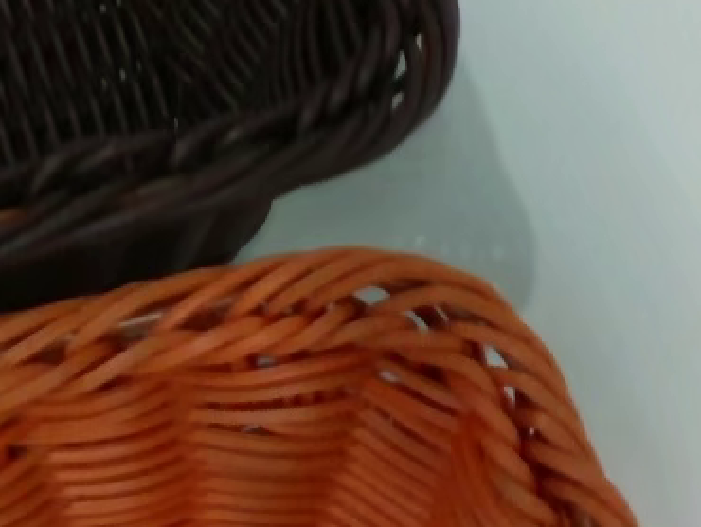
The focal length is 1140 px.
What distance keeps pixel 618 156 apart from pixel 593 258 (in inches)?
1.14

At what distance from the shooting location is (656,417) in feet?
0.907

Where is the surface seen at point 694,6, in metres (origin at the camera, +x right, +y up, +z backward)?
(0.091, 0.068, -0.311)

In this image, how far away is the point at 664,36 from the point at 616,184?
0.045 m

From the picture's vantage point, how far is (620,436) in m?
0.275

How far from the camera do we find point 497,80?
0.988 feet

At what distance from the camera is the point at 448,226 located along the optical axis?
0.946 ft

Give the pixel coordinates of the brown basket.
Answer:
(44, 207)

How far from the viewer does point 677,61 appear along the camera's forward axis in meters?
0.307

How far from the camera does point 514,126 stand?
298 mm

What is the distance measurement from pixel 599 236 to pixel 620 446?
0.052m

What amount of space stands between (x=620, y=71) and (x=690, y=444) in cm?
9.7

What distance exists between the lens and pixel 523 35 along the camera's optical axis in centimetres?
30.5

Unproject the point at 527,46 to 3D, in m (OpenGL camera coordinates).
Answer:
(0.046, 0.057, -0.305)

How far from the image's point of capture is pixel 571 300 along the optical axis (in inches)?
11.22
